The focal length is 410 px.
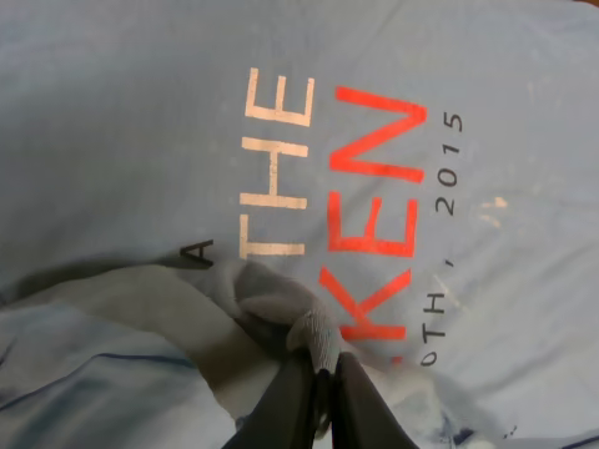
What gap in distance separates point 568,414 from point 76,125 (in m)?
0.348

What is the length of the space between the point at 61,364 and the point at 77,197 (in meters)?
0.065

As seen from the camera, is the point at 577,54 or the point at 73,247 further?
the point at 577,54

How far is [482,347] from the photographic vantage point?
0.242m

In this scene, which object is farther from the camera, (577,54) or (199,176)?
(577,54)

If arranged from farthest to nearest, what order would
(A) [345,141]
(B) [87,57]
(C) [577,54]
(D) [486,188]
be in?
(C) [577,54], (D) [486,188], (A) [345,141], (B) [87,57]

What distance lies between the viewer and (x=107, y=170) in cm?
16.9

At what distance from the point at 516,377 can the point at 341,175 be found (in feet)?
0.592

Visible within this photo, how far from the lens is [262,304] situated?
0.576 ft

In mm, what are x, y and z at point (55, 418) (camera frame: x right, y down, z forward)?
(-95, 76, 163)

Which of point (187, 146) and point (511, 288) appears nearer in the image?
point (187, 146)

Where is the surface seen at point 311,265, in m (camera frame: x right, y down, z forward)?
(0.006, 0.020, 0.201)

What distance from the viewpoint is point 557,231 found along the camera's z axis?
0.261 m

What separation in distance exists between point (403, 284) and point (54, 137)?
176 millimetres

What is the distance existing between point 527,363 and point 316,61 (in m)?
0.231

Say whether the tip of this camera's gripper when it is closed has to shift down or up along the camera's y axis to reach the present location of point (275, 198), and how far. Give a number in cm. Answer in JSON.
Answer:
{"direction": "up", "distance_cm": 4.6}

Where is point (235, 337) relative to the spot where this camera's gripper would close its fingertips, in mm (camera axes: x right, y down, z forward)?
(-32, 13, 76)

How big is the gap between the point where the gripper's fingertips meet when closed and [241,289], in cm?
9.1

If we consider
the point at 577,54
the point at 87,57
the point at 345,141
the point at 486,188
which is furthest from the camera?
the point at 577,54

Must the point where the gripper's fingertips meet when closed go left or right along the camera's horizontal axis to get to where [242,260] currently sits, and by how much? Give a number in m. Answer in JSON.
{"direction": "left", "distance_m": 0.031}

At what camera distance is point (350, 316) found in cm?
20.9

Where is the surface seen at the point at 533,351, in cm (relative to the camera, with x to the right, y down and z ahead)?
(15.6, 8.4, 25.9)

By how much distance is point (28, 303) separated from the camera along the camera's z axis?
15.6 cm

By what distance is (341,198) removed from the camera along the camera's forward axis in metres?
0.205

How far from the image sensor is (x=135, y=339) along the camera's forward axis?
0.168 meters

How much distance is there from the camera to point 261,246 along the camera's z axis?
192 mm

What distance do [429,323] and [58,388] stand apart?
180 mm
